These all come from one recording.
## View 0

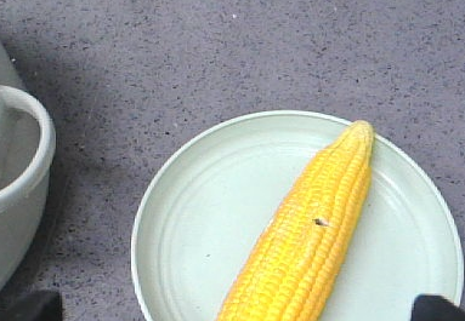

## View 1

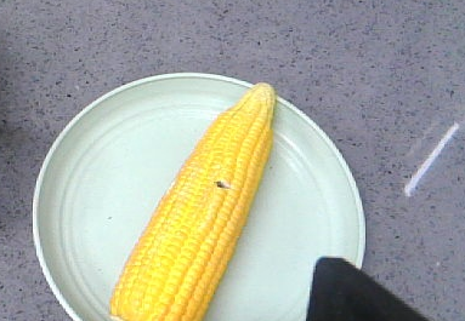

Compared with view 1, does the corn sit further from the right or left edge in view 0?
Left

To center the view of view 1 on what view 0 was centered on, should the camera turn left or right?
Left

